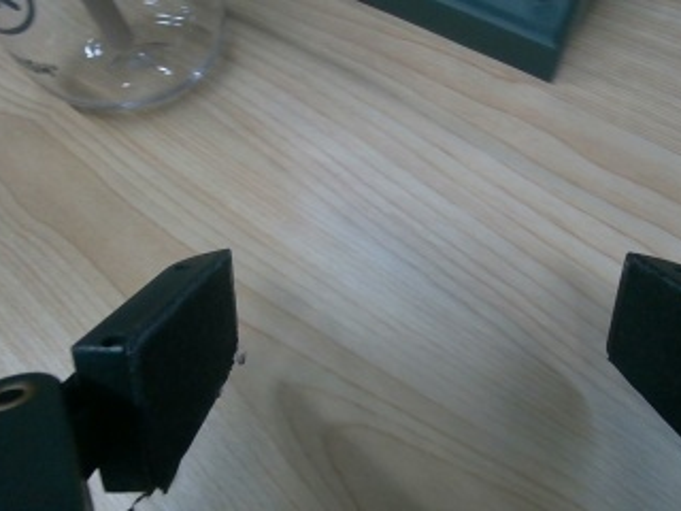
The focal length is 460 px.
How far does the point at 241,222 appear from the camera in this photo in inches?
5.48

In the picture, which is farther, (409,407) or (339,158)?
(339,158)

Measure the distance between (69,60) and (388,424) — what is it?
137mm

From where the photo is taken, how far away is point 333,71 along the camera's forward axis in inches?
6.66

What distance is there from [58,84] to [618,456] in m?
0.185

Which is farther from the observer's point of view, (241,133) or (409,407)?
(241,133)

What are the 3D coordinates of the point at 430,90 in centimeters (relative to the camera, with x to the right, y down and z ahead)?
(3.2, -5.8, 16.0)

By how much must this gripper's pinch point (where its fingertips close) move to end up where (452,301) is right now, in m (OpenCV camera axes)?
(0.012, 0.006, 0.009)

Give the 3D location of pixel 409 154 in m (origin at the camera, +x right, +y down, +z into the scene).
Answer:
(0.022, -0.032, 0.146)

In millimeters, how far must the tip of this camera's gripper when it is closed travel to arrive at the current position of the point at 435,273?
16

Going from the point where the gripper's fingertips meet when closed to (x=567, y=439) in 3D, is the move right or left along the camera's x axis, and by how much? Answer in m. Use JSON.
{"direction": "right", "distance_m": 0.034}

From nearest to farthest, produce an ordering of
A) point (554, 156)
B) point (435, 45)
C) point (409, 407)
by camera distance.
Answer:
point (409, 407), point (554, 156), point (435, 45)

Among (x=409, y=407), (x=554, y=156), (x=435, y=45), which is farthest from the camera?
(x=435, y=45)

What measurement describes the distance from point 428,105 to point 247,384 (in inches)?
4.20

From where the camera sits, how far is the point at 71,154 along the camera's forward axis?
0.523ft

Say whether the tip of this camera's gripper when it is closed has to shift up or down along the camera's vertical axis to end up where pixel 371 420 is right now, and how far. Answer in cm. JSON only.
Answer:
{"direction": "down", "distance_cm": 3.2}

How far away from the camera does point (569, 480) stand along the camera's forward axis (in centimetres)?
9.7

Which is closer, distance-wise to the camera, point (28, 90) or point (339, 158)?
point (339, 158)

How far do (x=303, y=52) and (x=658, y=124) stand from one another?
12.7 cm

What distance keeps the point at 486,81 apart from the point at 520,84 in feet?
0.039

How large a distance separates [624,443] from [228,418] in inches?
3.59

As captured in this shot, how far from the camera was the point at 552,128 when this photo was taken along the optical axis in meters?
0.146

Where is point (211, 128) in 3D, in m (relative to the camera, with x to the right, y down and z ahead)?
(-0.043, -0.043, 0.160)

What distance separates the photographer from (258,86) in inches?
6.63

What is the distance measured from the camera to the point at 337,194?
141 mm

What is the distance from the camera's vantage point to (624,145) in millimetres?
140

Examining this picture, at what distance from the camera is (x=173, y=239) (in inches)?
5.45
